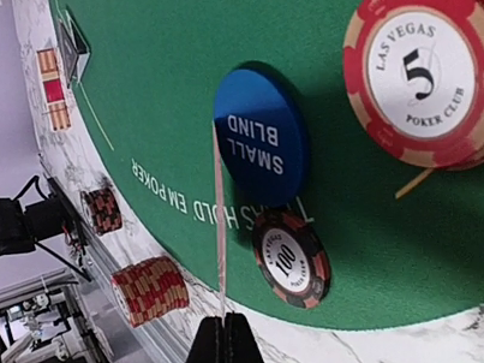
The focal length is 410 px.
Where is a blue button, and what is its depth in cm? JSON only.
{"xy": [260, 122], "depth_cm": 13.6}
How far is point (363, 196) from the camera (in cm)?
11.1
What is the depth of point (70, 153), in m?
0.48
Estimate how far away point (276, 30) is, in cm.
12.4
